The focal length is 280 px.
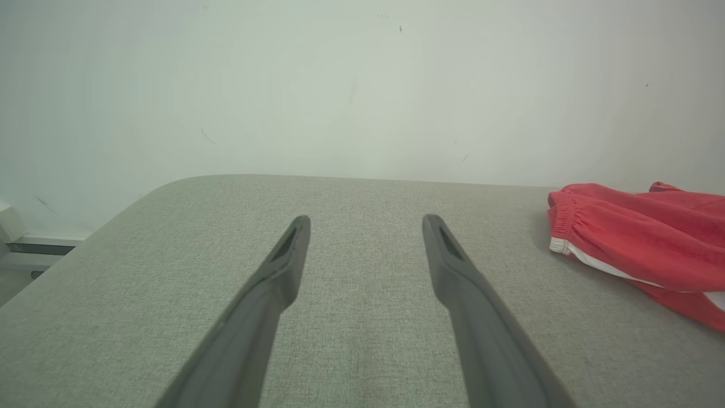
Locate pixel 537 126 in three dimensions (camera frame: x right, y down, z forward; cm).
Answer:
(41.2, -21.0, 63.3)

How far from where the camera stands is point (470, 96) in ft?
1.959

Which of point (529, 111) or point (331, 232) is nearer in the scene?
point (331, 232)

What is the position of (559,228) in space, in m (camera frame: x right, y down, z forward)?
(0.218, 0.013, 0.298)

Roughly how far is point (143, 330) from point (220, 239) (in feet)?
0.379

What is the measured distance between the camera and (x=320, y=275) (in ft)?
0.864

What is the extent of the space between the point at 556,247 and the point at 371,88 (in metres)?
0.460

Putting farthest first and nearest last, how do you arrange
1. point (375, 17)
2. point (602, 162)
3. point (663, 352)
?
1. point (602, 162)
2. point (375, 17)
3. point (663, 352)

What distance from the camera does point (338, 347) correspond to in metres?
0.207

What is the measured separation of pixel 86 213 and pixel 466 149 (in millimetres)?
969

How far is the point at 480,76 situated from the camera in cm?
57.9

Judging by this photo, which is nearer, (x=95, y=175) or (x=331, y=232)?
(x=331, y=232)

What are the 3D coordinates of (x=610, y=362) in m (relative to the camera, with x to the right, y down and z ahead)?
(0.197, 0.117, 0.207)

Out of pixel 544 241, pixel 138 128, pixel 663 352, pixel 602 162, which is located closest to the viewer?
pixel 663 352

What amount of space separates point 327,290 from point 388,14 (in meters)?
0.541

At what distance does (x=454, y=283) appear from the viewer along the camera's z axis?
8.0 cm

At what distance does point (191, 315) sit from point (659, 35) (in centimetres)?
97.3

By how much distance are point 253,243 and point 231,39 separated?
0.461 meters

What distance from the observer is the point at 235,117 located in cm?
59.0

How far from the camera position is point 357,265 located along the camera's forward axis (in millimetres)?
276

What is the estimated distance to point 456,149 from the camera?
65.2cm

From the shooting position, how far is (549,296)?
255 mm
